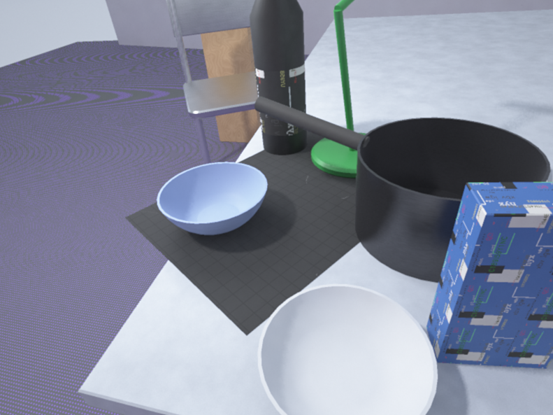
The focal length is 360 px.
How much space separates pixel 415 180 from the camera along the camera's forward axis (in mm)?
543

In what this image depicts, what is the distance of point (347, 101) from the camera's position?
0.56 m

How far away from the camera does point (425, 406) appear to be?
0.870 feet

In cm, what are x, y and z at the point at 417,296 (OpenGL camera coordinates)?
(15.4, -9.7, -39.1)

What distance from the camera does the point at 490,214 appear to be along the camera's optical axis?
0.746 ft

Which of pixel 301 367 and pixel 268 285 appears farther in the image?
pixel 268 285

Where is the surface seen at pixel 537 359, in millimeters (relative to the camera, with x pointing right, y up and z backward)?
(226, -131, -310)

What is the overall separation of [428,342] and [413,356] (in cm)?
1.9

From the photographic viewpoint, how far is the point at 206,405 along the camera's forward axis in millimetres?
313

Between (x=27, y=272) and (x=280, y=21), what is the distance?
136.6cm

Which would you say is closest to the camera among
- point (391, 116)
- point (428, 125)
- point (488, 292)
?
point (488, 292)

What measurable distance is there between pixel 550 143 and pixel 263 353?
0.65 metres

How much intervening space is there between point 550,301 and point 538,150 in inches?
8.11

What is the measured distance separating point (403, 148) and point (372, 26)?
132.8 cm

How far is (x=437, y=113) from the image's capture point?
0.78 m

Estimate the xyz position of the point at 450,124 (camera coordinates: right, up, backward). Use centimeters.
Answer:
(23.6, 11.3, -48.4)

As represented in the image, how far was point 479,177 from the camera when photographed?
1.615 ft

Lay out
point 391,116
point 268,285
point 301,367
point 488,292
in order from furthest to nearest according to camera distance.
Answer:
point 391,116
point 268,285
point 301,367
point 488,292

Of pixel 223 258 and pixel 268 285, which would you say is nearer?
pixel 268 285

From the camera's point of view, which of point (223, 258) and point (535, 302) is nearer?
point (535, 302)

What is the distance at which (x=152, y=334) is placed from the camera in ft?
1.24

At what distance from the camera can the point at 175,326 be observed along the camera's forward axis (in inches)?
15.07

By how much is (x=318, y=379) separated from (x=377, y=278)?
143mm
